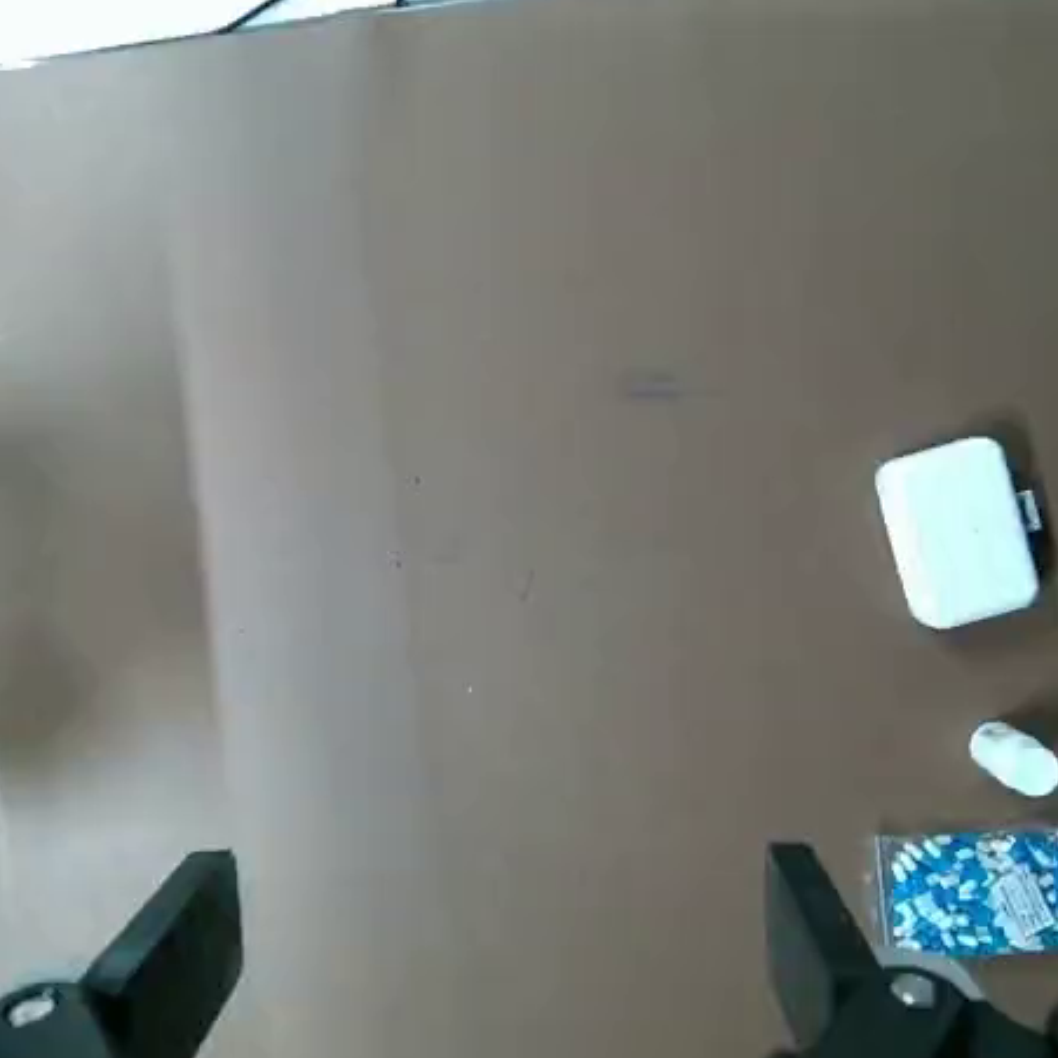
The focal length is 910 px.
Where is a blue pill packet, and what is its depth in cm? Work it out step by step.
Position in the image: (974, 894)
Endpoints: (983, 831), (992, 955)
Span in pixels = √((992 - 983)² + (955 - 831)²) = 124 px
Actual span ≈ 7.9 cm
Depth = focal length · actual span / span in pixels = 910 · 7.9 / 124 = 58.0 cm
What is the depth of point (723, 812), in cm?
59.2
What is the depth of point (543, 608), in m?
0.59
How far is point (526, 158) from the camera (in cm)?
58.3
